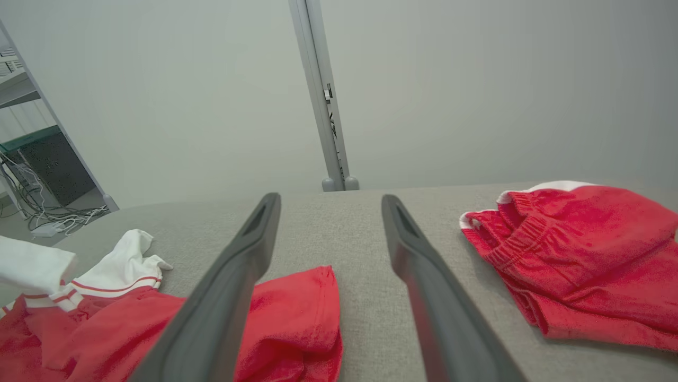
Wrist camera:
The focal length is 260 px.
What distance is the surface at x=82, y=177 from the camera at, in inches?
79.2in
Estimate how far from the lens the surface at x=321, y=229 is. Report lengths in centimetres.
34.1cm
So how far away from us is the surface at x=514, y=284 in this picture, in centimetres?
20.5cm
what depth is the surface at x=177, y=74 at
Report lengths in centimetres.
71.8cm
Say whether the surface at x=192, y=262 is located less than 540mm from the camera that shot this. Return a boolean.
true
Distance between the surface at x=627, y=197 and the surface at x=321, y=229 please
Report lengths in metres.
0.319m
